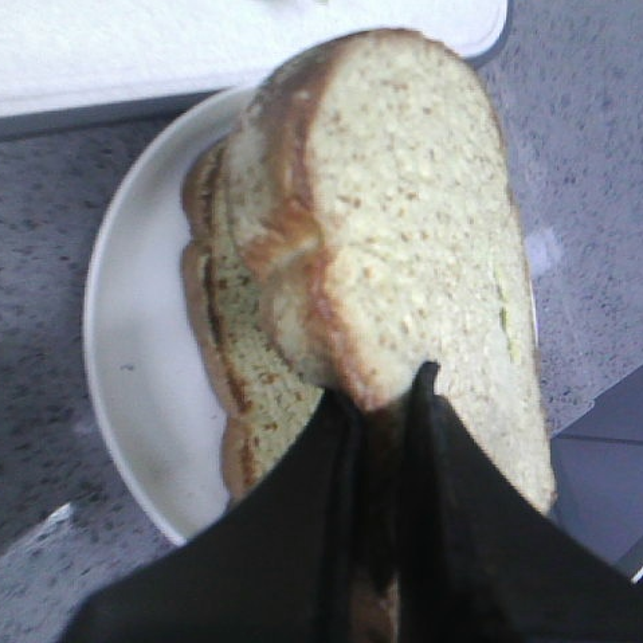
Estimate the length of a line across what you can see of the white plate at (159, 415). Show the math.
True size ≈ 11.5 cm
Edge pixels: (149, 516), (170, 126)
Size in the image = √((170 - 149)² + (516 - 126)²) = 391 px
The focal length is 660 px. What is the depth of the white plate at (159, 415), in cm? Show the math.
Distance from the camera = focal length · true size / size in the image = 660 · 11.5 / 391 = 19.4 cm
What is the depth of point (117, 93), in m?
0.209
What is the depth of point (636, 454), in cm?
117.7
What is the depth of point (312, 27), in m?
0.253
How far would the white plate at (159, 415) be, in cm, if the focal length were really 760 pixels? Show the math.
Distance from the camera = focal length · true size / size in the image = 760 · 11.5 / 391 = 22.4 cm
